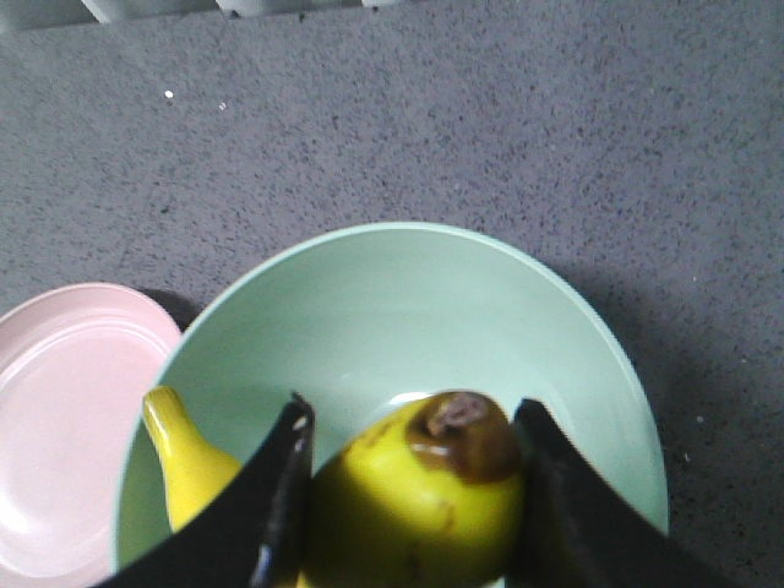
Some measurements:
Query: How far in front of the tool tip does the green bowl at (371, 317) sit along the tool axis, ignoring sideways offset (mm)? Number only.
Result: 168
Query: Which is nearer the fingertip pads, the fruit at (414, 507) or the pink plate at (86, 348)?
Result: fruit
Query: Does the green bowl at (371, 317) sit on the left-hand side of the gripper in this picture? True or false?
Result: True
